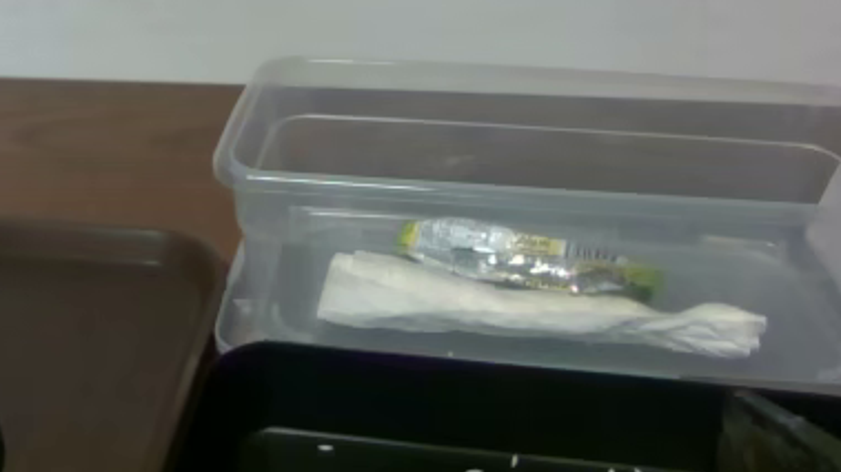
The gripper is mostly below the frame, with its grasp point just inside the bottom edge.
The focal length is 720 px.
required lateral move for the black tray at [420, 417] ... right
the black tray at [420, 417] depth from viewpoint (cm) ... 29
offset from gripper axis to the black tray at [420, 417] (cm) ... right: 3; down: 14
